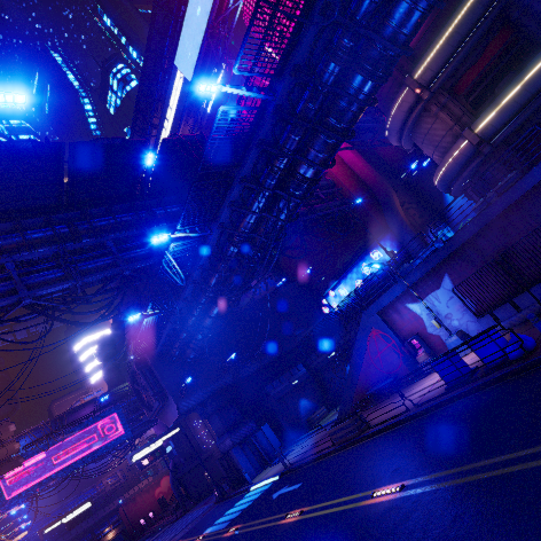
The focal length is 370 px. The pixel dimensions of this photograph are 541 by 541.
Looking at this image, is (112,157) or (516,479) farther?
(112,157)

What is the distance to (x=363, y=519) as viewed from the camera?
8742mm

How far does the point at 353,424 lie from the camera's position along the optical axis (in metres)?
16.8

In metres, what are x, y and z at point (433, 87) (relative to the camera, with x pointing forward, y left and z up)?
(21.66, -9.13, 10.20)

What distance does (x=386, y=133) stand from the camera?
84.1ft

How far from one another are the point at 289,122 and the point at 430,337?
13160 mm

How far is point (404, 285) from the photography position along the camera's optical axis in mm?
19838

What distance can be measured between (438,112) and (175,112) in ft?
121

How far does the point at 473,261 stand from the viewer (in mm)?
17433

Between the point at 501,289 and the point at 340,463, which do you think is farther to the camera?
the point at 501,289

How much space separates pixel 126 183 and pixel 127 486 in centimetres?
6121

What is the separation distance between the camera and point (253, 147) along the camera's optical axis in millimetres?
15632

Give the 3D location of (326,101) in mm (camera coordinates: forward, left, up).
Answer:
(15200, -2188, 6709)

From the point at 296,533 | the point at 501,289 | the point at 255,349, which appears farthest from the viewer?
the point at 255,349

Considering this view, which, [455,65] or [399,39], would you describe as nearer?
[399,39]

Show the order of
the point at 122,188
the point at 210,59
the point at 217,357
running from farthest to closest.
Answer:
the point at 210,59
the point at 217,357
the point at 122,188

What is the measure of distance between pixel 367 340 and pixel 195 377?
15153 mm

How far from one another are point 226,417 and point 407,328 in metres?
17.5

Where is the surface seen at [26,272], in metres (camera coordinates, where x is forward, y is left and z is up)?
(18.59, 12.67, -0.13)

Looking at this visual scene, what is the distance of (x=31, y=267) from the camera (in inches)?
744

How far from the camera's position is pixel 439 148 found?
76.6 feet

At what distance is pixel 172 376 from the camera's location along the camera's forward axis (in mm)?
29257

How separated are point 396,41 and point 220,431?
28.8 m
